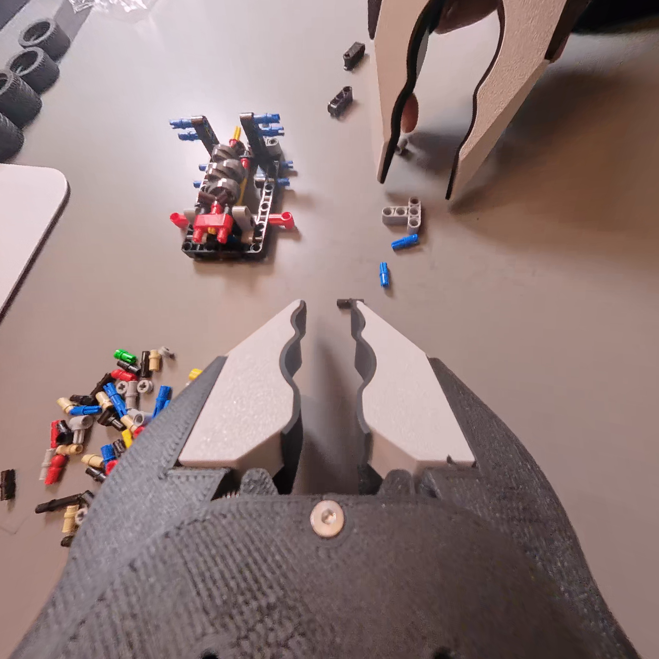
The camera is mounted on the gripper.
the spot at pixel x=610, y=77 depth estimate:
7.4 inches
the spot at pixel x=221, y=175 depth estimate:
6.7 inches
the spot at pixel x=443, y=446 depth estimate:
2.6 inches
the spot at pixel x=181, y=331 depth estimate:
6.9 inches
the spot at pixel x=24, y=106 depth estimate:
10.0 inches
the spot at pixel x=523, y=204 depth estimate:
6.7 inches
